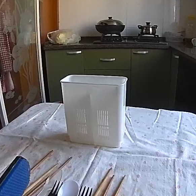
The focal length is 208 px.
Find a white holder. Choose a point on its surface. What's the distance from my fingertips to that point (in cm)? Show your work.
Where the fingertips would meet: at (113, 159), depth ≈ 12.9 cm
White holder: at (94, 109), depth ≈ 45.4 cm
Forward = object depth - fingertip depth = 45.4 - 12.9 = 32.5 cm
Right of the fingertips ≈ -3.8 cm
Down from the fingertips ≈ -2.1 cm
Total distance = √(forward² + right² + down²) = √(32.5² + (-3.8)² + (-2.1)²) = 32.8 cm
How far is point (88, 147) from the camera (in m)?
0.49
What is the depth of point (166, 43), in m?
1.98
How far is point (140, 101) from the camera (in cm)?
217.9
